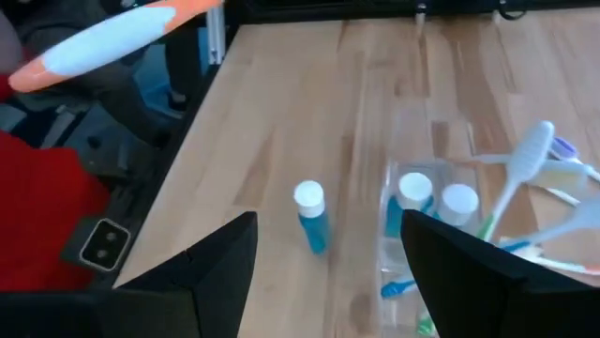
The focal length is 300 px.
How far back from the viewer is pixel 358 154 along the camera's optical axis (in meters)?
0.350

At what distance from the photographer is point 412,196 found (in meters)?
0.211

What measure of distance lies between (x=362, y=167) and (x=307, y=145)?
7.2 centimetres

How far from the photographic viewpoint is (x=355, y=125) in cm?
37.5

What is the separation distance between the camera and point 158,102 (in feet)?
5.080

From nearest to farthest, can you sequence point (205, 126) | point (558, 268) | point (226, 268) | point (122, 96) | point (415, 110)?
point (226, 268) < point (558, 268) < point (415, 110) < point (205, 126) < point (122, 96)

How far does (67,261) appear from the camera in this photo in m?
0.276

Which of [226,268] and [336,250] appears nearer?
[226,268]

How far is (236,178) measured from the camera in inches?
14.09

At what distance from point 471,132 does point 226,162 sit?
0.288 metres

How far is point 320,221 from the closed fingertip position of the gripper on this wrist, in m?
0.139

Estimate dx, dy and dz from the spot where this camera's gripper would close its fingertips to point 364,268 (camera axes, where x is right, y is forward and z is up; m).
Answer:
(0.043, 0.171, -0.073)

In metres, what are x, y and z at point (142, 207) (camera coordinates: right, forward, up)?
(-0.192, 0.354, -0.045)

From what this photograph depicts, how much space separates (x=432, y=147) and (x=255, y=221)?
0.943 ft

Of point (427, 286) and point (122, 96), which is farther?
point (122, 96)

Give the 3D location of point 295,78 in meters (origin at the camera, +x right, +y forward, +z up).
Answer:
(-0.015, 0.439, 0.131)

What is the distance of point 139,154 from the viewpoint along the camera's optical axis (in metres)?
1.560

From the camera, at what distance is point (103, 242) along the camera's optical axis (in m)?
0.296

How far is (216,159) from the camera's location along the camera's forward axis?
0.380m

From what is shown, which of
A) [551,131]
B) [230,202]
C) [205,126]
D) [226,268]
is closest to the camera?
[226,268]

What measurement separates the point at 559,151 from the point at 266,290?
32.2 centimetres

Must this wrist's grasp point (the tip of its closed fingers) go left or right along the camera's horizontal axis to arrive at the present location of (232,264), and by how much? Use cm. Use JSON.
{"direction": "left", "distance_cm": 2.9}

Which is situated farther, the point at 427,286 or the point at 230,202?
the point at 230,202

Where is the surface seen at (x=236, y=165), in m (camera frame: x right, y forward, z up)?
(-0.084, 0.369, 0.004)

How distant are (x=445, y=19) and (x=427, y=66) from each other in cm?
11.0

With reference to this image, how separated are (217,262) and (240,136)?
13.34 inches

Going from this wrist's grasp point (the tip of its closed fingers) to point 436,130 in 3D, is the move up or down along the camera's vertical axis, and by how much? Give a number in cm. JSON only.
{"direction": "up", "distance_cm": 6.4}
